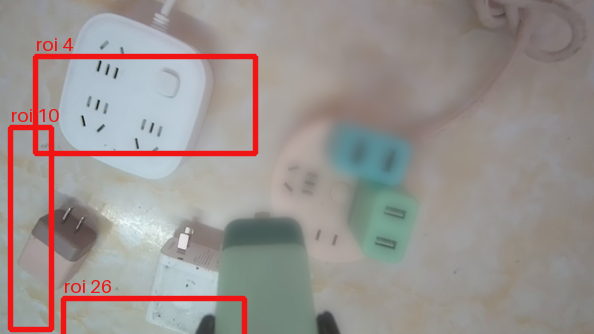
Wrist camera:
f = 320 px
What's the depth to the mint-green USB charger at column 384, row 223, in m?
approx. 0.187 metres
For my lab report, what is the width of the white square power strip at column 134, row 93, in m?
approx. 0.102 metres
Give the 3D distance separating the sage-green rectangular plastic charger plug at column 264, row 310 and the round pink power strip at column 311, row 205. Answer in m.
approx. 0.157 metres
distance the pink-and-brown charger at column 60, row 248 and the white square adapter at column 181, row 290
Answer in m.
approx. 0.101 metres
